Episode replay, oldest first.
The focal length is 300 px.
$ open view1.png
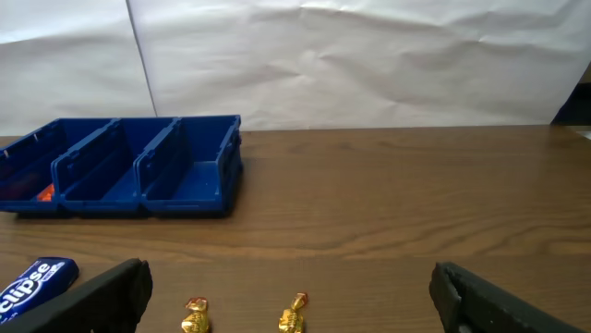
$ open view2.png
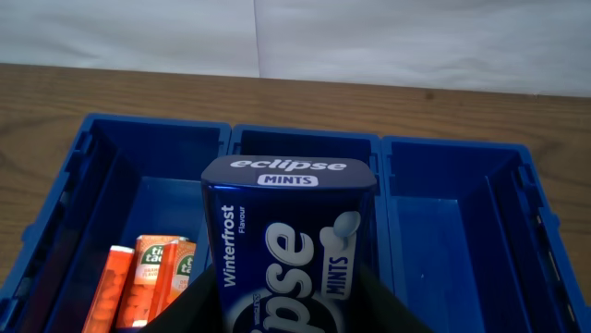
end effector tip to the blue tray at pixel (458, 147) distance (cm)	16.1
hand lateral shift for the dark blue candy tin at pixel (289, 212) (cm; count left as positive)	+0.1
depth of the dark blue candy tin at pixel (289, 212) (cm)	6.1
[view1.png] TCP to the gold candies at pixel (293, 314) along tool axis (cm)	9.2
